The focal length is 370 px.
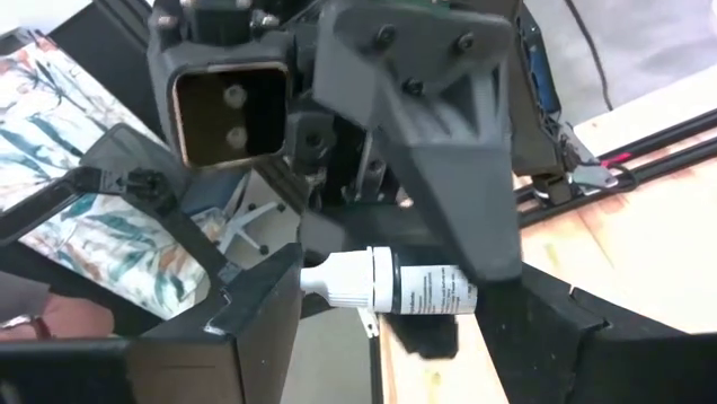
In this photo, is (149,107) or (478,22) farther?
(149,107)

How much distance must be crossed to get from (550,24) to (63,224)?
3375 mm

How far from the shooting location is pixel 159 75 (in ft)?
0.413

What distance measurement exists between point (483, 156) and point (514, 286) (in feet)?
0.104

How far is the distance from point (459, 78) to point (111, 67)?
129.44 inches

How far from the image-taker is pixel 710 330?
41.4cm

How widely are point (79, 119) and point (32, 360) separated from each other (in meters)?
3.019

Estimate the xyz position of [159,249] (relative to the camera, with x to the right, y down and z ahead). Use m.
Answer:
(-1.466, 0.353, 2.688)

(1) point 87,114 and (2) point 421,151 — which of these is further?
(1) point 87,114

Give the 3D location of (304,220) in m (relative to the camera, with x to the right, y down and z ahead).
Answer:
(-0.022, 0.007, 0.149)

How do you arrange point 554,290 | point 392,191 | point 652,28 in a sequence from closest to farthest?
point 554,290
point 392,191
point 652,28

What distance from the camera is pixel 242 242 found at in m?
2.748

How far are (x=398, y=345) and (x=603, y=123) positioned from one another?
55.1cm

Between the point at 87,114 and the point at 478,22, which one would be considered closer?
the point at 478,22

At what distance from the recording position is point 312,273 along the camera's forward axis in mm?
98

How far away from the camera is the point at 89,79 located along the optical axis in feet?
8.491

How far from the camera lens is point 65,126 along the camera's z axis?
228.9 cm

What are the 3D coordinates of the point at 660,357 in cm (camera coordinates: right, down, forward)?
(4.2, 2.2, 5.1)

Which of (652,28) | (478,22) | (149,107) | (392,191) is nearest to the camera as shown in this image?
(478,22)

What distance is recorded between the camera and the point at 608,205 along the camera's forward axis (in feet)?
1.878

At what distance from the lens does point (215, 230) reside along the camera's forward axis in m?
2.711

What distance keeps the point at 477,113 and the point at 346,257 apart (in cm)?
5.2

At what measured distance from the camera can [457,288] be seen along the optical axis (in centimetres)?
9.1
